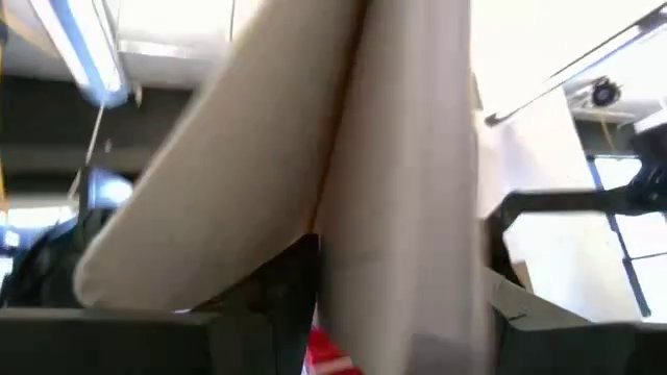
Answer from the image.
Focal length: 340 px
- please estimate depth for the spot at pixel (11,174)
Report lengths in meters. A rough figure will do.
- The camera is 2.40 m from the spot at pixel (11,174).
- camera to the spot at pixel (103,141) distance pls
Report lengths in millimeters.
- About 2585 mm.
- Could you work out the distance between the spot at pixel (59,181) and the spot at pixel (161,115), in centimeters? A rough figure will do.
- Approximately 87 cm.
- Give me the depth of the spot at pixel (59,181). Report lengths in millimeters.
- The depth is 2479 mm.
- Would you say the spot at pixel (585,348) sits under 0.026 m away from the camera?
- No
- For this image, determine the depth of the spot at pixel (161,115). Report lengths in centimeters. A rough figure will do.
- The spot at pixel (161,115) sits about 272 cm away.
